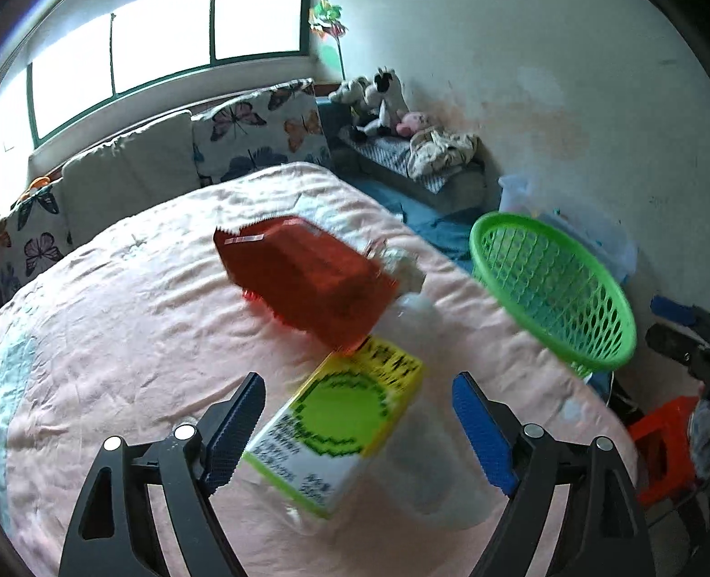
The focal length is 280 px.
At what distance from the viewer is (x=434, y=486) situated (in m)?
0.131

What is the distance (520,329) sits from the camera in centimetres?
21.5

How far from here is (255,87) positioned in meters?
1.364

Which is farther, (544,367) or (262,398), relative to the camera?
(544,367)

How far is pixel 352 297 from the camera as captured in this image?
0.161 meters

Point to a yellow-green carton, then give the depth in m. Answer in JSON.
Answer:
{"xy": [339, 420], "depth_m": 0.122}

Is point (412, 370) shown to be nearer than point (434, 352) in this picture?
Yes

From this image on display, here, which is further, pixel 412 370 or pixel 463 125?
pixel 463 125

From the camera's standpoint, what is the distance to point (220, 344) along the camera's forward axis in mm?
198

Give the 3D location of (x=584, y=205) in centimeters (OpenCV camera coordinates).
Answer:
(75.1, -28.5, 65.4)

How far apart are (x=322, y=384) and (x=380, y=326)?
0.167ft

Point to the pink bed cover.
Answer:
(108, 320)

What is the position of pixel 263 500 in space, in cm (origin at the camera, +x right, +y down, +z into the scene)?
(-5.4, 12.1, 12.0)

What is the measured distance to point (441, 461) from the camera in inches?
5.63

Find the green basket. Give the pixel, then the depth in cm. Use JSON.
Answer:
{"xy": [555, 288], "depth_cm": 38.8}

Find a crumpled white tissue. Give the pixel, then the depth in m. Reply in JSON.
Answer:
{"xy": [405, 266], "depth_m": 0.210}

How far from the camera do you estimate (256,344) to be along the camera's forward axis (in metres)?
0.201

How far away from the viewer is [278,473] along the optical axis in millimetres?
100

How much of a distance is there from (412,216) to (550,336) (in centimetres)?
79.7

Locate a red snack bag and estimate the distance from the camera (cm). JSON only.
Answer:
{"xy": [308, 279], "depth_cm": 14.9}

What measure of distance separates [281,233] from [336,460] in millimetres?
135

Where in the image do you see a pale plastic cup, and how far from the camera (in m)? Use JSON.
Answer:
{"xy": [416, 311], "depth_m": 0.179}

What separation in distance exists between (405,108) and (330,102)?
34.9 cm
